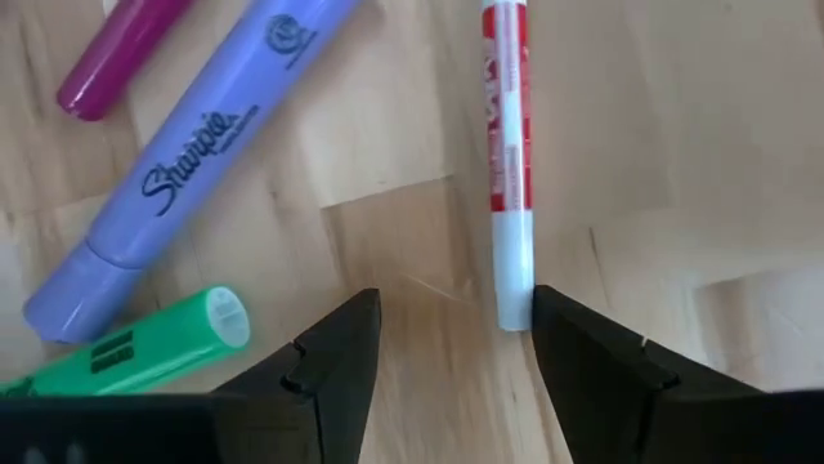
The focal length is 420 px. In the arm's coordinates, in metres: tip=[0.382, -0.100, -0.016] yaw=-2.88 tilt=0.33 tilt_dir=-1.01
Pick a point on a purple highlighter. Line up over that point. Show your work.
Purple highlighter: at (193, 163)
Spot straight below the gripper: (459, 303)
Offset right in the picture ≈ -0.058 m
Offset up in the picture ≈ 0.034 m
Picture right, in the arm's axes = (cos(yaw), sin(yaw)) = (cos(-2.88), sin(-2.88)) = (-0.966, -0.259)
Picture up, in the arm's axes = (-sin(yaw), cos(yaw)) = (0.259, -0.966)
Move = offset right · picture right + offset up · picture up = -0.058 · (-0.966, -0.259) + 0.034 · (0.259, -0.966) = (0.065, -0.018) m
Target = tip + move = (0.382, -0.100) + (0.065, -0.018) = (0.447, -0.118) m
Length of the move = √(0.065² + (-0.018)²) = 0.067 m
Lined up already (within 0.02 m)? 0.067 ≥ 0.02, so no
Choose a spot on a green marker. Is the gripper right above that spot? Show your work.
Green marker: at (129, 355)
Spot straight below the gripper: (459, 303)
Offset right in the picture ≈ -0.074 m
Offset up in the picture ≈ -0.009 m
Picture right, in the arm's axes = (cos(yaw), sin(yaw)) = (cos(-2.88), sin(-2.88)) = (-0.966, -0.259)
Picture up, in the arm's axes = (-sin(yaw), cos(yaw)) = (0.259, -0.966)
Move = offset right · picture right + offset up · picture up = -0.074 · (-0.966, -0.259) + (-0.009) · (0.259, -0.966) = (0.069, 0.028) m
Target = tip + move = (0.382, -0.100) + (0.069, 0.028) = (0.451, -0.072) m
Length of the move = √(0.069² + 0.028²) = 0.074 m
Lined up (within 0.02 m)? 0.074 ≥ 0.02, so no
